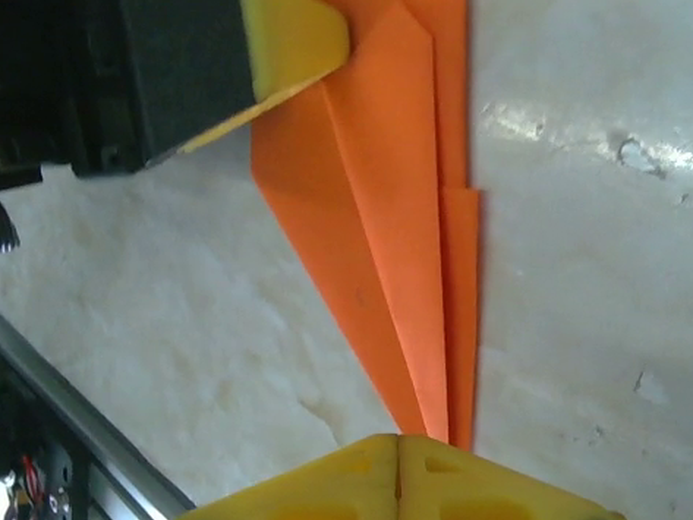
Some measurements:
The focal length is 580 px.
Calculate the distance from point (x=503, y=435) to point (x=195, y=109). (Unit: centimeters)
Just about 12.4 cm.

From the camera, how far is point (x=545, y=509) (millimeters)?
Point (x=545, y=509) sits about 66 mm away.

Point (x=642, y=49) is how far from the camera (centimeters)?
About 12.3 cm.

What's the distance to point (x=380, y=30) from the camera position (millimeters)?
Maybe 172 mm.

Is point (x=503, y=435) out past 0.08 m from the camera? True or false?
true

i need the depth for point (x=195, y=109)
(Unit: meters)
Somewhere near 0.158 m.

